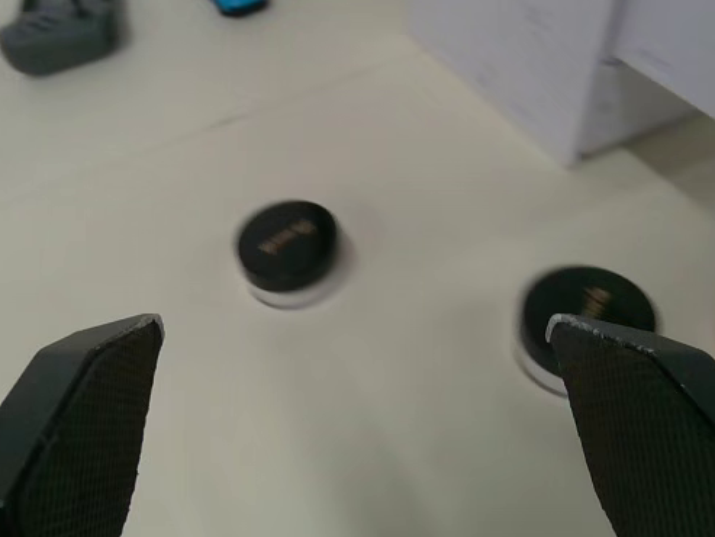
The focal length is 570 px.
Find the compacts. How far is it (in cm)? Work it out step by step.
Position in the image: (287, 248)
Opposite edges: (288, 201), (288, 308)
Size in the image = 308 − 201 = 107 px
Real size ≈ 5.7 cm
Distance = focal length × real size / size in the image = 570 × 5.7 / 107 = 30.4 cm
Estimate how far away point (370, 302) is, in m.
0.283
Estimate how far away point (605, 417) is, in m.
0.084
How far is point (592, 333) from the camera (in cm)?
8.8
